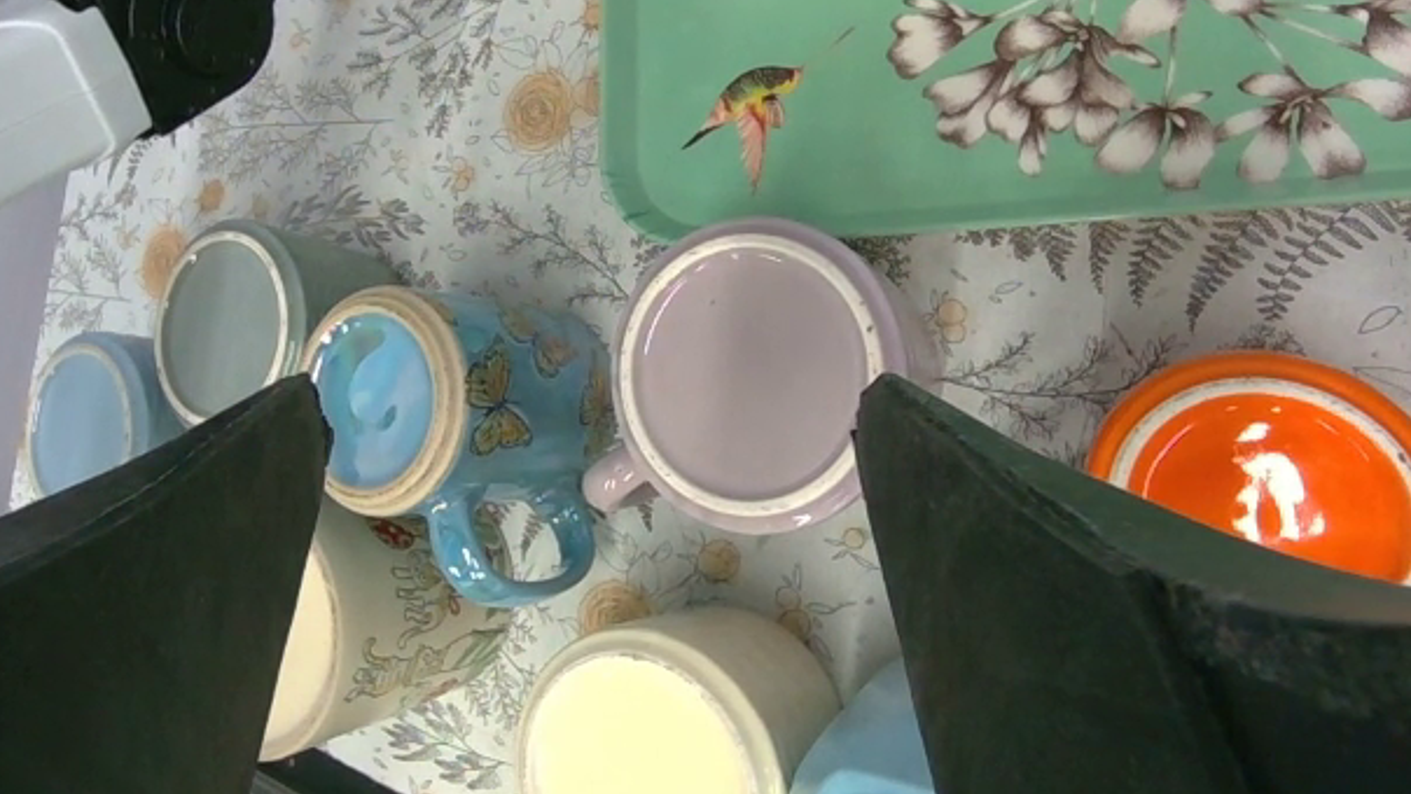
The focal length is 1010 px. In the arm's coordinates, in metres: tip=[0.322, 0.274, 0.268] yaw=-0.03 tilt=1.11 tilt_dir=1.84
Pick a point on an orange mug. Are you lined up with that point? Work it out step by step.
Orange mug: pixel (1286, 468)
Spot straight below the gripper: (966, 413)
Error right in the image ≈ 0.093 m
Error up in the image ≈ -0.016 m
Image right, in the arm's axes = (cos(yaw), sin(yaw)) = (cos(-0.03), sin(-0.03)) = (1.000, -0.030)
Image up, in the arm's axes = (-sin(yaw), cos(yaw)) = (0.030, 1.000)
Move = error right × image right + error up × image up = 0.093 × (1.000, -0.030) + (-0.016) × (0.030, 1.000) = (0.093, -0.019) m
Target = tip + move = (0.322, 0.274) + (0.093, -0.019) = (0.415, 0.255) m
Distance to move = √(0.093² + (-0.019)²) = 0.095 m
Lined up (within 0.02 m)? 0.095 ≥ 0.02, so no
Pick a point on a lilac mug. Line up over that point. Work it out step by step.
Lilac mug: pixel (755, 374)
Spot straight below the gripper: (966, 413)
Error right in the image ≈ -0.048 m
Error up in the image ≈ 0.013 m
Image right, in the arm's axes = (cos(yaw), sin(yaw)) = (cos(-0.03), sin(-0.03)) = (1.000, -0.030)
Image up, in the arm's axes = (-sin(yaw), cos(yaw)) = (0.030, 1.000)
Move = error right × image right + error up × image up = -0.048 × (1.000, -0.030) + 0.013 × (0.030, 1.000) = (-0.048, 0.014) m
Target = tip + move = (0.322, 0.274) + (-0.048, 0.014) = (0.274, 0.288) m
Distance to move = √((-0.048)² + 0.014²) = 0.050 m
Already lined up (within 0.02 m)? 0.050 ≥ 0.02, so no
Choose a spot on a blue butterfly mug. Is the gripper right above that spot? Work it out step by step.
Blue butterfly mug: pixel (435, 402)
Spot straight below the gripper: (966, 413)
Error right in the image ≈ -0.153 m
Error up in the image ≈ 0.004 m
Image right, in the arm's axes = (cos(yaw), sin(yaw)) = (cos(-0.03), sin(-0.03)) = (1.000, -0.030)
Image up, in the arm's axes = (-sin(yaw), cos(yaw)) = (0.030, 1.000)
Move = error right × image right + error up × image up = -0.153 × (1.000, -0.030) + 0.004 × (0.030, 1.000) = (-0.153, 0.009) m
Target = tip + move = (0.322, 0.274) + (-0.153, 0.009) = (0.169, 0.283) m
Distance to move = √((-0.153)² + 0.009²) = 0.153 m
Lined up (within 0.02 m)? 0.153 ≥ 0.02, so no
